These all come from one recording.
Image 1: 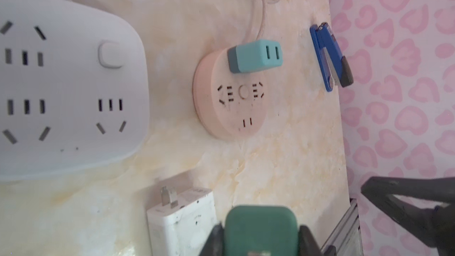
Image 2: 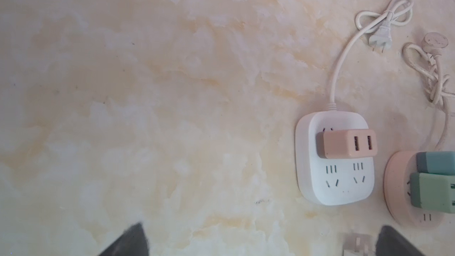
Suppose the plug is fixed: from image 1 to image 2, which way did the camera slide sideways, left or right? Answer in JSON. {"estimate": "left"}
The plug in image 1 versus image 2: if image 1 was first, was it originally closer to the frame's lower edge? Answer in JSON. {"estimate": "no"}
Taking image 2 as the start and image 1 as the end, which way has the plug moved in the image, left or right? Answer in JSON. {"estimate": "left"}
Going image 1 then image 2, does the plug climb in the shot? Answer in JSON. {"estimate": "no"}
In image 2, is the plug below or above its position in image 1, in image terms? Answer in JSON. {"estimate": "below"}
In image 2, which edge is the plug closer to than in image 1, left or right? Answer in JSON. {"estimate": "right"}
